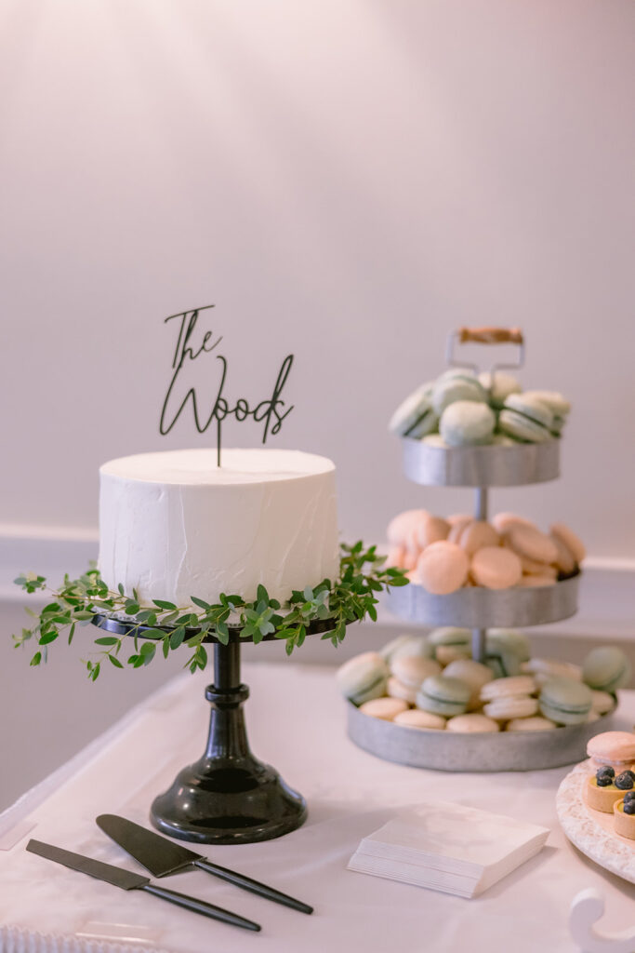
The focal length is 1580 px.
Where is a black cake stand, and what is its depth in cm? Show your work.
Position in the image: (224, 763)
Edge pixels: (195, 630), (241, 841)
Size in pixels = √((241 − 195)² + (841 − 630)²) = 216 px
Actual size ≈ 21.0 cm
Distance from the camera = focal length × actual size / size in pixels = 1580 × 21.0 / 216 = 153.6 cm
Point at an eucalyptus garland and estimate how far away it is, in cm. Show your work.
Position in the image: (207, 616)
Edge pixels: (13, 636), (404, 584)
Size in pixels = √((404 − 13)² + (636 − 584)²) = 394 px
Actual size ≈ 36.4 cm
Distance from the camera = focal length × actual size / size in pixels = 1580 × 36.4 / 394 = 146.0 cm
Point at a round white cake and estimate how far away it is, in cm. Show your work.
Position in the image: (218, 524)
Edge pixels: (100, 528), (336, 518)
Size in pixels = √((336 − 100)² + (528 − 518)²) = 236 px
Actual size ≈ 22.0 cm
Distance from the camera = focal length × actual size / size in pixels = 1580 × 22.0 / 236 = 147.3 cm
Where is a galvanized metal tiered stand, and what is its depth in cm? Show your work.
Position in the image: (478, 606)
Edge pixels: (474, 770), (489, 328)
Size in pixels = √((489 − 474)² + (770 − 328)²) = 442 px
Actual size ≈ 47.3 cm
Distance from the camera = focal length × actual size / size in pixels = 1580 × 47.3 / 442 = 169.1 cm
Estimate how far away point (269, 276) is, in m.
2.060
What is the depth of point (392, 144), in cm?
199.8
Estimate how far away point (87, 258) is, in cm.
211.3
